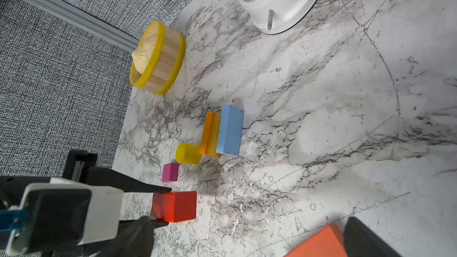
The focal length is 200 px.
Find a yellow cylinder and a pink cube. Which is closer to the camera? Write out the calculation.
Yellow cylinder: at (187, 155), depth ~ 30.6 cm
Pink cube: at (172, 167), depth ~ 35.4 cm
Depths: 30.6 < 35.4
Closer: yellow cylinder
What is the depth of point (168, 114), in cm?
45.3
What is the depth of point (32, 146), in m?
0.58
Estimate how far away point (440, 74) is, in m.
0.14
